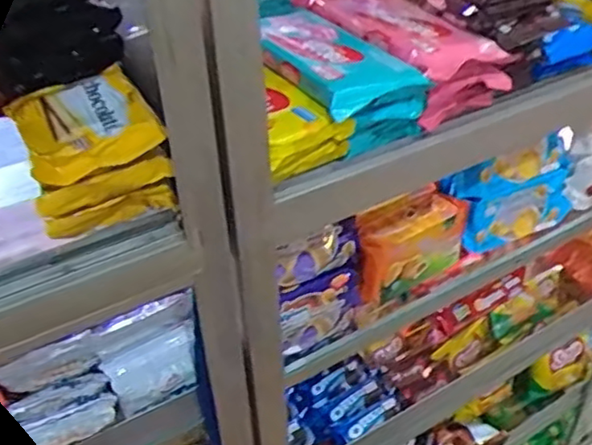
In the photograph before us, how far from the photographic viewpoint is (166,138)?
467mm

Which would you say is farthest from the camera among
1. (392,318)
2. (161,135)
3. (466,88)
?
(392,318)

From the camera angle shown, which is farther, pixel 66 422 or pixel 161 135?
pixel 66 422

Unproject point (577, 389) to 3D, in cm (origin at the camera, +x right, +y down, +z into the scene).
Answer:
(58.6, 34.8, 132.9)

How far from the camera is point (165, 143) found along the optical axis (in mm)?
470

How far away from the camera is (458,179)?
84.0 centimetres

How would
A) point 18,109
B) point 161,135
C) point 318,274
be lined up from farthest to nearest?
point 318,274, point 18,109, point 161,135

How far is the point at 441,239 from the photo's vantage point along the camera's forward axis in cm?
81.1

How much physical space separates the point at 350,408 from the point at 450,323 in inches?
9.70

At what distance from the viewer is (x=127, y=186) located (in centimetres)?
48.3

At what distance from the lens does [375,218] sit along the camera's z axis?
802mm

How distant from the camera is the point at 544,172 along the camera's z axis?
0.869 m

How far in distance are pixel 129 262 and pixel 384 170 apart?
24.4 centimetres

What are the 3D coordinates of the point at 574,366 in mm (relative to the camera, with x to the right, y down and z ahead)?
(570, 294, 1304)

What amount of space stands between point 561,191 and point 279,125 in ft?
1.780

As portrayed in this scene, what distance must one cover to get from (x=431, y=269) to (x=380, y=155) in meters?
0.289

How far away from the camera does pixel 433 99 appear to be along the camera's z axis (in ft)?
1.895

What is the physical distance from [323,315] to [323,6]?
1.122 ft

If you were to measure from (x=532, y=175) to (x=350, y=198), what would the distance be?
0.396m

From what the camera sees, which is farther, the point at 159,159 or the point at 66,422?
the point at 66,422

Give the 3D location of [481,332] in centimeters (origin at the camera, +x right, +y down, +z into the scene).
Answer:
(38.0, 22.6, 131.1)

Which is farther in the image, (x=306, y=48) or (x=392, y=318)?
(x=392, y=318)

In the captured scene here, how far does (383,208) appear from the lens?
2.664 ft
